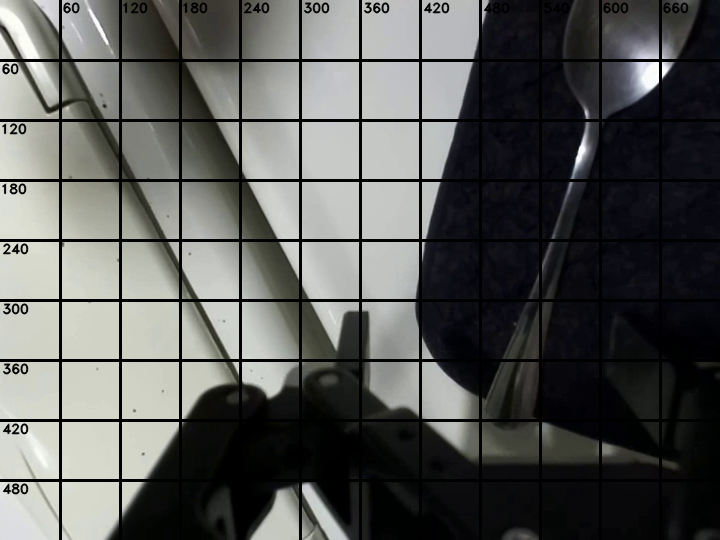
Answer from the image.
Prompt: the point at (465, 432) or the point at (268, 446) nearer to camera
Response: point at (268, 446)

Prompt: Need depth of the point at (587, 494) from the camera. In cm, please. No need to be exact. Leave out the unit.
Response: 9

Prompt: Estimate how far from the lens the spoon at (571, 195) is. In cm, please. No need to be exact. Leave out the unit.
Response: 19

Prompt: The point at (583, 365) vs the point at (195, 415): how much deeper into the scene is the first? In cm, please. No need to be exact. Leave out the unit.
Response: 10

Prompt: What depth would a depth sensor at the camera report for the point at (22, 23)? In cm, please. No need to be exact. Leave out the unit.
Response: 21

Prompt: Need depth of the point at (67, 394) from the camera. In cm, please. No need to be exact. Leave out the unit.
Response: 24

